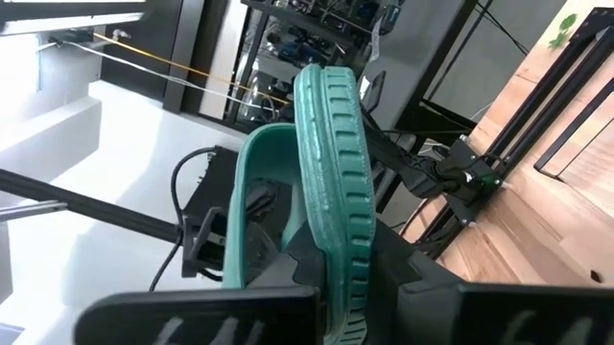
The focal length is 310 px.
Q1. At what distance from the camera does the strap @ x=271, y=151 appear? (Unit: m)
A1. The depth is 0.145 m.

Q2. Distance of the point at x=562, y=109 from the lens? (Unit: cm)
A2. Approximately 55.6 cm.

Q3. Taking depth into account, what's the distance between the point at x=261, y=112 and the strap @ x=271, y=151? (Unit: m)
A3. Close to 3.476 m.

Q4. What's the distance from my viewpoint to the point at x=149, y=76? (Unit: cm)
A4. Estimated at 330.2 cm.

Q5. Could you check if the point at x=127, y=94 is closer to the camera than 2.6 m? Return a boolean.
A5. False

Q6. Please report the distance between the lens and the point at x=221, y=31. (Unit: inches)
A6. 123.6 in from the camera.

